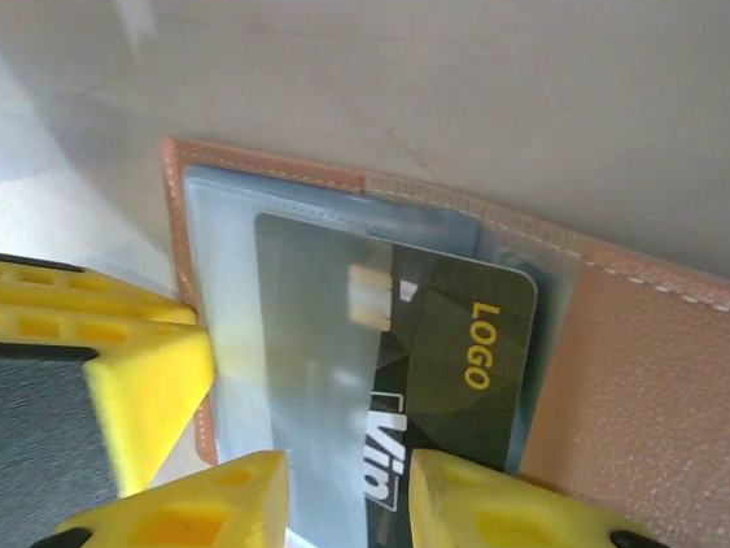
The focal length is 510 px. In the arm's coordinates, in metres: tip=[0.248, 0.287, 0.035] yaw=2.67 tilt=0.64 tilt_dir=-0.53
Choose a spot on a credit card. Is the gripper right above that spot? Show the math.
Credit card: pixel (462, 372)
Where the gripper would land: (373, 453)
Error right in the image ≈ 0.015 m
Error up in the image ≈ 0.025 m
Image right, in the arm's axes = (cos(yaw), sin(yaw)) = (cos(2.67), sin(2.67)) = (-0.891, 0.454)
Image up, in the arm's axes = (-sin(yaw), cos(yaw)) = (-0.454, -0.891)
Move = error right × image right + error up × image up = 0.015 × (-0.891, 0.454) + 0.025 × (-0.454, -0.891) = (-0.025, -0.015) m
Goal = tip + move = (0.248, 0.287) + (-0.025, -0.015) = (0.223, 0.272) m
Distance to move = √((-0.025)² + (-0.015)²) = 0.029 m
Lined up (within 0.02 m)? 0.029 ≥ 0.02, so no
